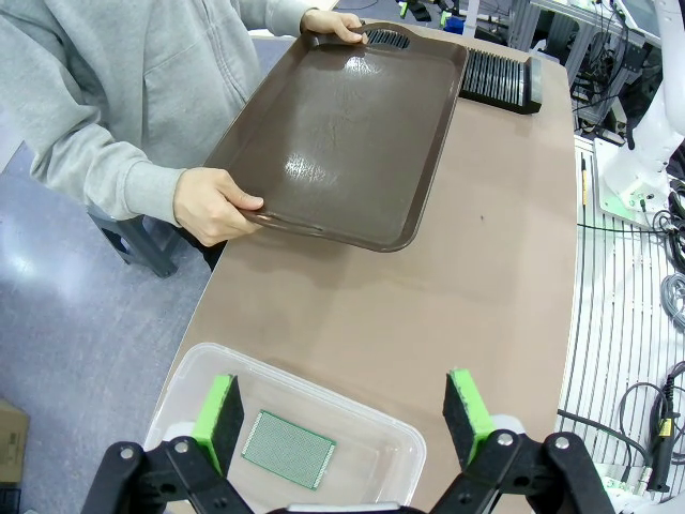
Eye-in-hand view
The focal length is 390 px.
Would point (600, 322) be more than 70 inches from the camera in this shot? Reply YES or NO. NO
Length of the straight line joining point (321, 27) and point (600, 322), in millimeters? 791 millimeters
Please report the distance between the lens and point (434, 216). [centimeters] 64.4 centimeters
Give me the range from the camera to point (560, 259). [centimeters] 60.0 centimeters
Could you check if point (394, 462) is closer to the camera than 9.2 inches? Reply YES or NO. NO
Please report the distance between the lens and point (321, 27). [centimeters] 57.8 centimeters
